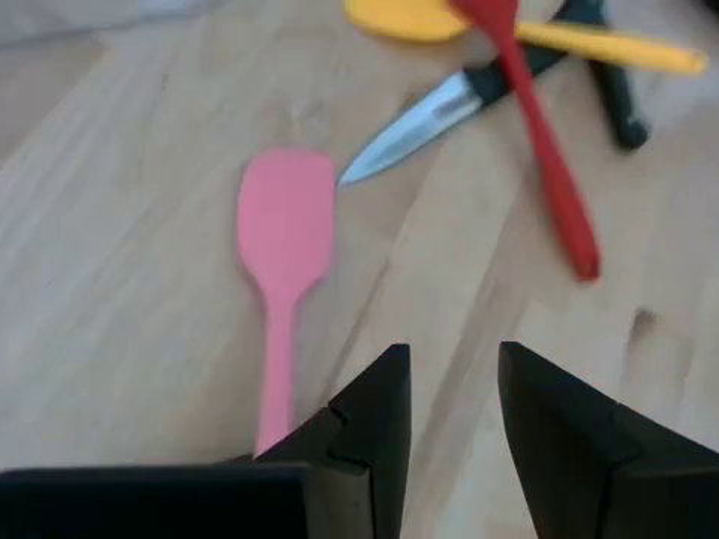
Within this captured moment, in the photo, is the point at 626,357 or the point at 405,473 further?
the point at 626,357

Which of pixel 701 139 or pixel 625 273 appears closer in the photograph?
pixel 625 273

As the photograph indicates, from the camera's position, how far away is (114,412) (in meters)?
0.18

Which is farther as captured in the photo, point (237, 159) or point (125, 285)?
point (237, 159)

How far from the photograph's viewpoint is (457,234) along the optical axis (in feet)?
0.76

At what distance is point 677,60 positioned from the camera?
0.25m

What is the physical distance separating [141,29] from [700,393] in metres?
0.34

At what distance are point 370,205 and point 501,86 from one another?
0.10 m

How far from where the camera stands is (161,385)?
183 millimetres

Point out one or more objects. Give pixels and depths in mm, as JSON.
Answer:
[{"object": "pink spatula", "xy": [282, 270], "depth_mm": 200}]

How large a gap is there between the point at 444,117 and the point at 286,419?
0.16 metres

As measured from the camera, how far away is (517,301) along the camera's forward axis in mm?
235

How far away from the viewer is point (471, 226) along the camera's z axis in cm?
23.6

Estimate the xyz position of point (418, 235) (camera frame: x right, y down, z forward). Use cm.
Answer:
(2.8, -1.6, 22.7)

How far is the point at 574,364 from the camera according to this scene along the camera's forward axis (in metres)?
0.24

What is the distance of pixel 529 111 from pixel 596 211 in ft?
0.23

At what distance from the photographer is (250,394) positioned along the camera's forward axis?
0.19 m

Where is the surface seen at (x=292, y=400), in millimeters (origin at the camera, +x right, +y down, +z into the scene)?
(-26, 52, 195)
